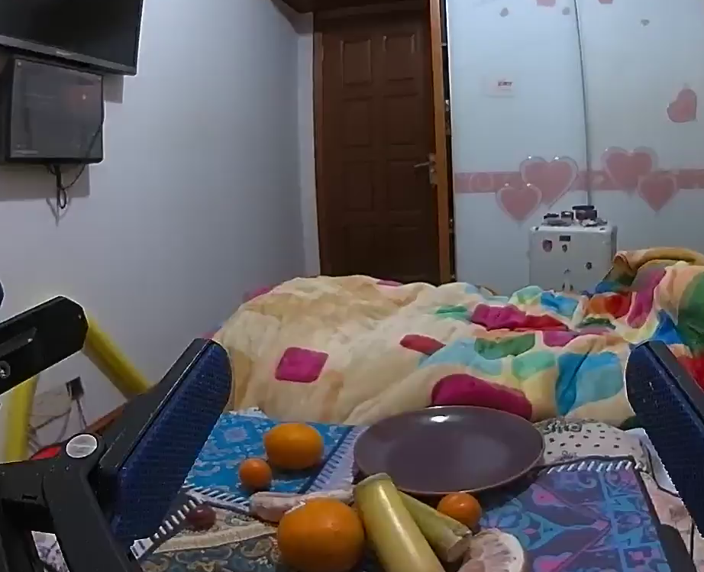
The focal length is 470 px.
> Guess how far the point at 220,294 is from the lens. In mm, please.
2252 millimetres.
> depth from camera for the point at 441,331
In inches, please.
39.8 inches.
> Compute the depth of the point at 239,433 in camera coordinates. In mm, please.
570 millimetres.
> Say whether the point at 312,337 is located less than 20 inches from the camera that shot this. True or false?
False.
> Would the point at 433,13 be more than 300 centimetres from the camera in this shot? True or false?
False.
